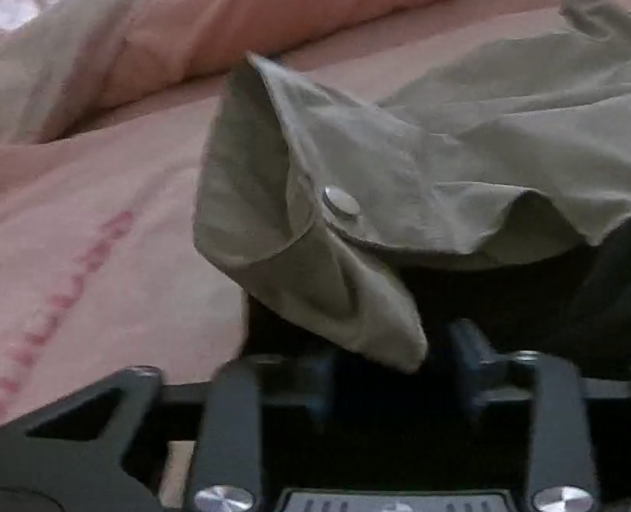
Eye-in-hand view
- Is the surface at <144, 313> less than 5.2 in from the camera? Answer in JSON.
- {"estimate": false}
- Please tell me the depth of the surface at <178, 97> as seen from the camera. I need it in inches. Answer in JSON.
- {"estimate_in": 23.2}
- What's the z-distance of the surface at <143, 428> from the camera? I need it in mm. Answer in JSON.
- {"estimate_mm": 78}
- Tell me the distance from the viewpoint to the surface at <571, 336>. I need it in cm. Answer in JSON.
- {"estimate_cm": 13.5}
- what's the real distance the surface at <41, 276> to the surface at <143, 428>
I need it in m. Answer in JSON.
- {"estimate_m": 0.338}
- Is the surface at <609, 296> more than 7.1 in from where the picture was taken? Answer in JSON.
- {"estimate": false}
